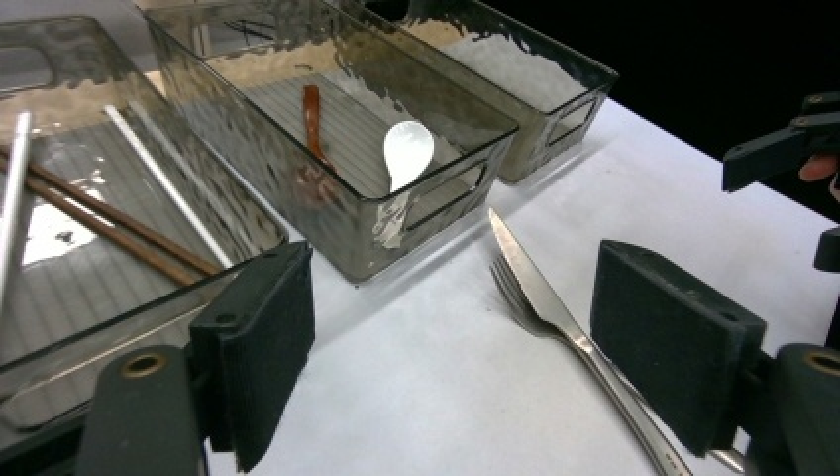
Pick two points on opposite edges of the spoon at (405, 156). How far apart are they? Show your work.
Actual size ≈ 3.9 cm
Edge pixels: (385, 156), (430, 156)
Size in the image = 430 − 385 = 45 px
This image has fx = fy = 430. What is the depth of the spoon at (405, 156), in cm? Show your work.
Distance from the camera = focal length × actual size / size in the image = 430 × 3.9 / 45 = 37.3 cm
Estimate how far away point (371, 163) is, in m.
0.37
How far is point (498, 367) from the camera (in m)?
0.26
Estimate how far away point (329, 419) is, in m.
0.22
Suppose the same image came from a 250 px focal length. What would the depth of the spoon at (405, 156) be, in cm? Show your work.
Distance from the camera = focal length × actual size / size in the image = 250 × 3.9 / 45 = 21.7 cm
